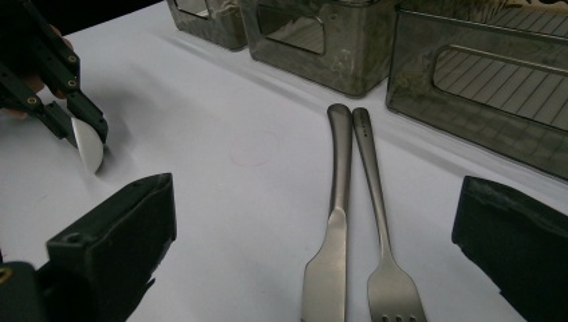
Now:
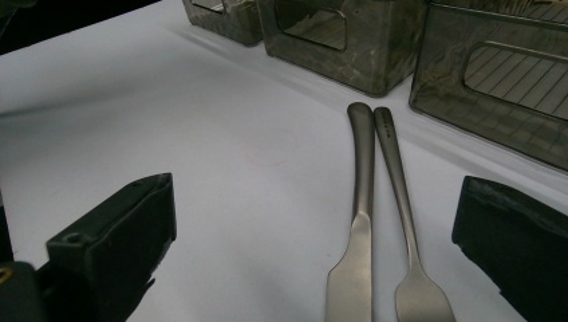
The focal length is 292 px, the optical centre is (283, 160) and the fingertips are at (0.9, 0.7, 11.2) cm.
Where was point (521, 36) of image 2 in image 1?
[479, 42]
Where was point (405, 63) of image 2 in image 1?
[381, 66]
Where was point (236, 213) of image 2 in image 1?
[221, 212]
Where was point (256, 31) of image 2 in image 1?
[241, 36]
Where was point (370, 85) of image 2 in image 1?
[349, 87]
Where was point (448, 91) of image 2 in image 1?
[420, 92]
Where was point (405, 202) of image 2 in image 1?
[379, 197]
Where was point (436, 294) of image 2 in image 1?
[405, 281]
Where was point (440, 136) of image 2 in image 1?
[414, 134]
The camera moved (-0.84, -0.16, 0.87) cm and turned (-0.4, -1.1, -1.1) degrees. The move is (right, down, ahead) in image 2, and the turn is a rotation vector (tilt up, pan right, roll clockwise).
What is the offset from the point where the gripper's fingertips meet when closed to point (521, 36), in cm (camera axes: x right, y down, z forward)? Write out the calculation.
In image 1: (479, 42)
Lens distortion: small
With the camera's turn undone = (479, 42) rotated by (0.4, 1.1, 1.1) degrees = (490, 42)
Parallax in x = 490 - 521 = -31 px
Pixels from centre = 490 - 283 = 207 px
Depth = (focal length · move right - pixels from centre · move ahead) / parallax = (292 · (-0.84) - 207 · 0.87) / (-31) = (-245.28 - 180.09) / (-31) = -425.37 / (-31) = 13.7 cm
Right of the camera ≈ 11.3 cm
Down from the camera ≈ -5.9 cm
From the fingertips = (right, down, depth) - fingertips = (11.3, -5.9, 13.7) - (0.9, 0.7, 11.2) = (10.4, -6.6, 2.5) cm
Is that point where the fingertips would close? no
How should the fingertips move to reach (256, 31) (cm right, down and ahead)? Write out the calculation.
In image 1: (241, 36)
Lens distortion: small
With the camera's turn undone = (241, 36) rotated by (0.4, 1.1, 1.1) degrees = (249, 33)
Parallax in x = 249 - 256 = -7 px, too small to triangulate
Estimated depth ≈ 32.9 cm
Right of the camera = (x - centre x) · depth / focal length = (256 - 283) · 32.9 / 292 = -3.0 cm
Down from the camera = (y - centre y) · depth / focal length = (31 - 160) · 32.9 / 292 = -14.5 cm
From the fingertips = (right, down, depth) - fingertips = (-3.0, -14.5, 32.9) - (0.9, 0.7, 11.2) = (-3.9, -15.2, 21.7) cm
Is that point where the fingertips would close? no
